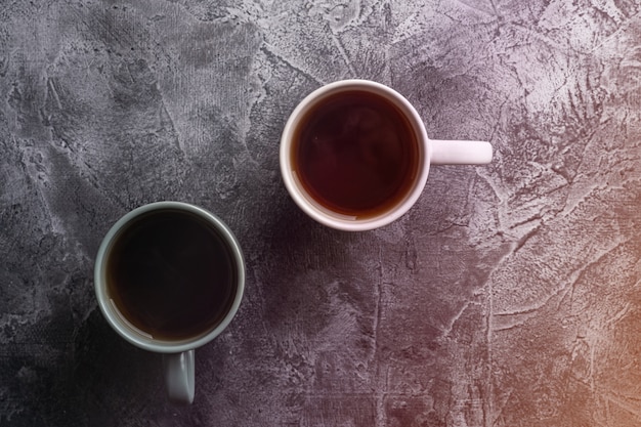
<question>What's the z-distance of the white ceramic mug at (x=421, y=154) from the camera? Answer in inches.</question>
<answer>Approximately 21.8 in</answer>
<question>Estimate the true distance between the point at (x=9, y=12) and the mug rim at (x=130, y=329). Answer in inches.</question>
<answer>Approximately 8.0 in</answer>
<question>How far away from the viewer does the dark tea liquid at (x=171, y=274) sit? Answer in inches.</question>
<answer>Approximately 22.0 in</answer>
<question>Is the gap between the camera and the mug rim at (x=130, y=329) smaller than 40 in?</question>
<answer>Yes</answer>
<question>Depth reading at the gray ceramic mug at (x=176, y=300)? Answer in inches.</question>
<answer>Approximately 22.0 in</answer>
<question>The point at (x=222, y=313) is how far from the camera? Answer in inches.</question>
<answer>Approximately 22.0 in</answer>
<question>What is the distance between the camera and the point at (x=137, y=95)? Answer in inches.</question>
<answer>Approximately 23.4 in</answer>
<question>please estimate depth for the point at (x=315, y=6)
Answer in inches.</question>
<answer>Approximately 23.5 in</answer>
